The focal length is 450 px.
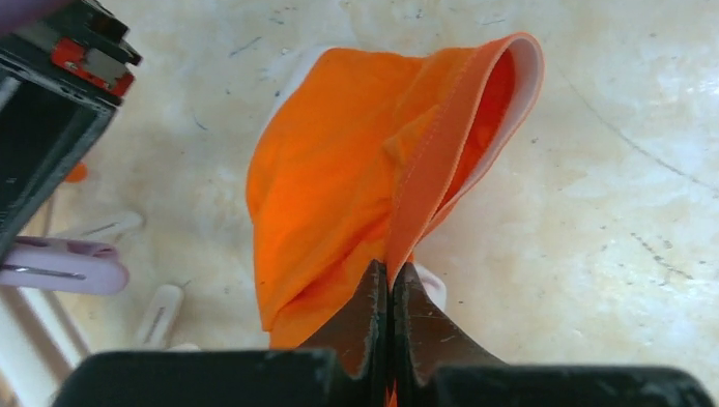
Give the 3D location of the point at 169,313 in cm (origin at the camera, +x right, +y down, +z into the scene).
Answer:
(-12.3, 7.1, 29.7)

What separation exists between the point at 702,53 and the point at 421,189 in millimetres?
164

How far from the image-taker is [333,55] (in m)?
0.237

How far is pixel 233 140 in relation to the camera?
0.931ft

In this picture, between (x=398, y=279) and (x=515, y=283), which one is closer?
(x=398, y=279)

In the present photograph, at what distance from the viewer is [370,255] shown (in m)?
0.155

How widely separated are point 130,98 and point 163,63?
0.115 feet

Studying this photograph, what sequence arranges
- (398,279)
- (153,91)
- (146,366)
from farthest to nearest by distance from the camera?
(153,91)
(398,279)
(146,366)

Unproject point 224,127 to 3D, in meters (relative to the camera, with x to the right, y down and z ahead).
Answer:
(-0.084, -0.047, 0.287)

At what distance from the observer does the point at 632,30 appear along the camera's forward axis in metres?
0.205

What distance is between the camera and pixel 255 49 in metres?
0.281

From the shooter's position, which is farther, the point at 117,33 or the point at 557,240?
the point at 557,240

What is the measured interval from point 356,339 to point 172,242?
24.6 centimetres

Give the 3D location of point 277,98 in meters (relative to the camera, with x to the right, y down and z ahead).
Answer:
(-0.048, -0.062, 0.272)

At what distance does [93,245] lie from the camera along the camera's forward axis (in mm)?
180

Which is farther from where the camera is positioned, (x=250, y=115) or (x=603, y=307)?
(x=250, y=115)

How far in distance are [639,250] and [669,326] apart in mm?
37

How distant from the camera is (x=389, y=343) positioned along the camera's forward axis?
90 millimetres

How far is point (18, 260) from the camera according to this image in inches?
6.36

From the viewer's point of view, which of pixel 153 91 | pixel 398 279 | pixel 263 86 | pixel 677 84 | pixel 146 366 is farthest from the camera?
pixel 153 91

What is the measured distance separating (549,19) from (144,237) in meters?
0.278

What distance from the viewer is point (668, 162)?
19.7 cm

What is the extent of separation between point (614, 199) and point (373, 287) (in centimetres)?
14.8
